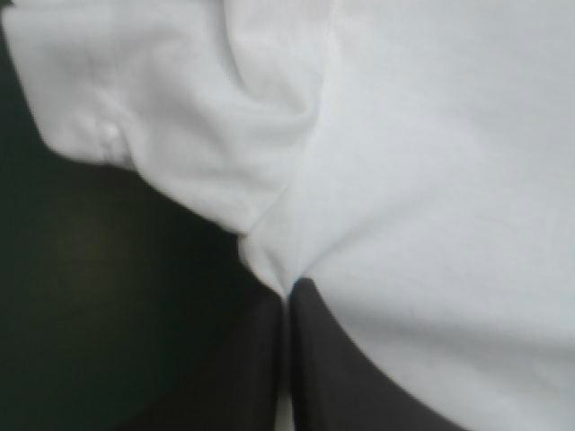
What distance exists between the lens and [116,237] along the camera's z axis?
0.543 ft

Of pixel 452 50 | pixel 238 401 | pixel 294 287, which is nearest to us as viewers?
pixel 238 401

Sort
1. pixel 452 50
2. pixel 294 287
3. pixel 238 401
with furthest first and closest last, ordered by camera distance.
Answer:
pixel 452 50, pixel 294 287, pixel 238 401

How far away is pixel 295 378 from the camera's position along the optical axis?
0.097m

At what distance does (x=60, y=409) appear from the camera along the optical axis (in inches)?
6.98

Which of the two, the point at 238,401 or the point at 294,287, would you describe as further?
the point at 294,287

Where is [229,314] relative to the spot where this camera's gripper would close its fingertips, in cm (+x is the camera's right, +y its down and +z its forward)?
(-2.2, 1.5, 5.2)

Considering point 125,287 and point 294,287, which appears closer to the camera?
point 294,287

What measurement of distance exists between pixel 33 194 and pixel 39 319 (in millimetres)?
48

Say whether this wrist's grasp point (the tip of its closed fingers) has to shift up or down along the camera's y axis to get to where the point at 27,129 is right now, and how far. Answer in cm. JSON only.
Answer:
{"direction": "up", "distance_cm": 5.4}

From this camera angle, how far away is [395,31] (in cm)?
14.4

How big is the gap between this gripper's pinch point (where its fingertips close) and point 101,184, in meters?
0.086

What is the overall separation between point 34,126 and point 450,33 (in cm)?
14.5

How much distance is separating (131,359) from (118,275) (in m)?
0.035

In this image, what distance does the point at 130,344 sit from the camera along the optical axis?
0.174 m

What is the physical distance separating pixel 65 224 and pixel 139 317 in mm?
44

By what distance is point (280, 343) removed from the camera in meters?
0.106

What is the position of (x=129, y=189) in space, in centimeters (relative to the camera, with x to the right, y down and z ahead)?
(-5.6, -0.1, 16.2)

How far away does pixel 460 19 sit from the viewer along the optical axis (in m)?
0.146

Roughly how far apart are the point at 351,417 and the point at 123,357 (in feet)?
0.455

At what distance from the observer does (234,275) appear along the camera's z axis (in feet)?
0.553

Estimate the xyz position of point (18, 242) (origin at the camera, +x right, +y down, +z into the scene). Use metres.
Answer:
(-0.097, 0.018, 0.165)

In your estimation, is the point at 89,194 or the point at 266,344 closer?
the point at 266,344

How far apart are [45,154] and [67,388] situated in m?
0.092

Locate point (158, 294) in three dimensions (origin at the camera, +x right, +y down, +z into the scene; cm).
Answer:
(-4.8, 3.9, 17.0)

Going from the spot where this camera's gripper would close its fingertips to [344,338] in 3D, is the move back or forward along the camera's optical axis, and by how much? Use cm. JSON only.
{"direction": "back", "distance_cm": 3.3}

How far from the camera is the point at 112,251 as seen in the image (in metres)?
0.167
